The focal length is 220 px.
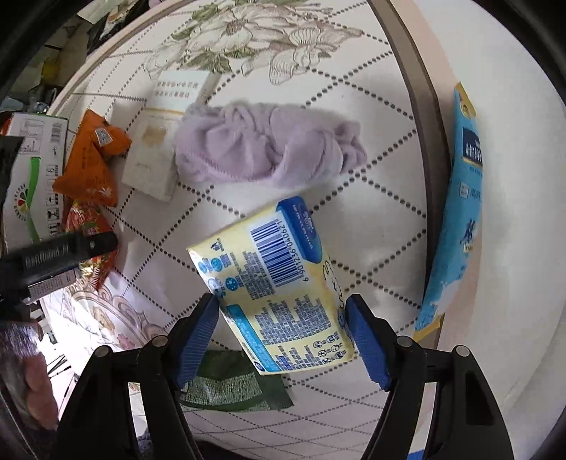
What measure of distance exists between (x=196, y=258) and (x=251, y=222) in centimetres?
3.6

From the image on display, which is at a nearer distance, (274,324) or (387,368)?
(387,368)

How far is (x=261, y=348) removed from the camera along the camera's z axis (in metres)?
0.115

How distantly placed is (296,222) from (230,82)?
5.02 inches

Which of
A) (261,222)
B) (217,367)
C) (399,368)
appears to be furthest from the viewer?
(217,367)

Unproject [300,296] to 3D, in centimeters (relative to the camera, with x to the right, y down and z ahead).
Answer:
(0.9, 2.7, 10.1)

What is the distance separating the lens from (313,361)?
0.356 feet

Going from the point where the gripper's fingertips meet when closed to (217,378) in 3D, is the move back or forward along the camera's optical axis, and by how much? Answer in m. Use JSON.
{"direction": "forward", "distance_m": 0.034}

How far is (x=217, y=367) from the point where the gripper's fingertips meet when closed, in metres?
0.102

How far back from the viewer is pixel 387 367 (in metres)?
0.061

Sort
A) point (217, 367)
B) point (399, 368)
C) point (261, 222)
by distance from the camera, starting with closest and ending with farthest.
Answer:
point (399, 368), point (261, 222), point (217, 367)

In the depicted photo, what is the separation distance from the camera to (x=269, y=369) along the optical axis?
118mm

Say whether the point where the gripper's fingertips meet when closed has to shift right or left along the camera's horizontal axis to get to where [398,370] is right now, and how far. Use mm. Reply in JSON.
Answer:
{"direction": "right", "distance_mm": 40}

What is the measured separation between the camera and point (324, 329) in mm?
102

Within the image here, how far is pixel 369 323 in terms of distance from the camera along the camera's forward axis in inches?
3.27

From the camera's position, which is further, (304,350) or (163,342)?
(304,350)

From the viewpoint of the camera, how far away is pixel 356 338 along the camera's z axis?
92 millimetres

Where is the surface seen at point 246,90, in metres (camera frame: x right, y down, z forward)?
(-0.025, -0.109, 0.131)

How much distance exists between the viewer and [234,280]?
10.5 cm

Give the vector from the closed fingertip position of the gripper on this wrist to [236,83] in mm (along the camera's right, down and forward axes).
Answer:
(-34, -154, 2)

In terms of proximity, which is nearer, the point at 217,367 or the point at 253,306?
the point at 253,306

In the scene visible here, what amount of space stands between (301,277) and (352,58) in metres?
0.159

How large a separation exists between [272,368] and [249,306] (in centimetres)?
4.6

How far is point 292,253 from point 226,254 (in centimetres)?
3.1

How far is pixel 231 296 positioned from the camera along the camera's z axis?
108mm

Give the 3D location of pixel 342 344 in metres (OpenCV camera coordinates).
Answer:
(0.033, 0.055, 0.103)

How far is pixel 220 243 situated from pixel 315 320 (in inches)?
2.35
